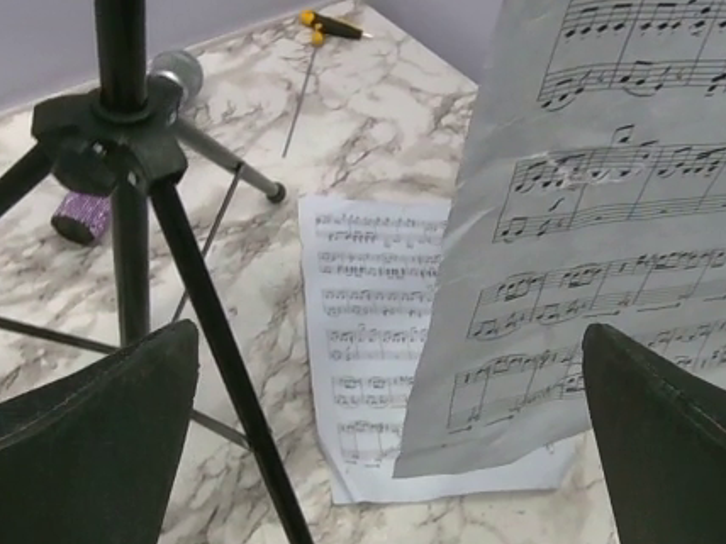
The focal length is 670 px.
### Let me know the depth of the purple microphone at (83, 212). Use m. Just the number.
0.54

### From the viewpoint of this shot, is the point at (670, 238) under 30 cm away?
Yes

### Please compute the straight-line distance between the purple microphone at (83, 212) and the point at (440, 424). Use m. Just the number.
0.41

